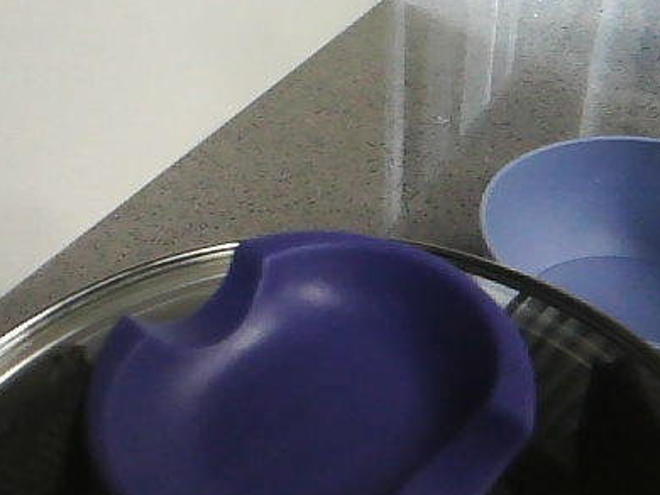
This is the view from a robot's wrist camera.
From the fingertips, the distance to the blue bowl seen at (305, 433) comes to 0.8 centimeters.
